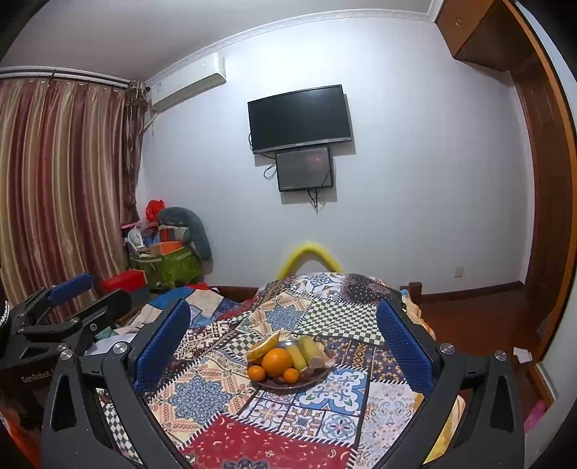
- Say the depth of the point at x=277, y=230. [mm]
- about 1728 mm
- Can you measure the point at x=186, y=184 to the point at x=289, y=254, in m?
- about 1.127 m
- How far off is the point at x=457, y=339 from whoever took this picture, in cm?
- about 102.5 cm
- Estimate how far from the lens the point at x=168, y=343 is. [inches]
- about 3.3 in
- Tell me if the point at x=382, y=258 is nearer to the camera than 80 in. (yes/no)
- yes
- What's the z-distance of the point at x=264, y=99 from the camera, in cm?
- about 143.9 cm
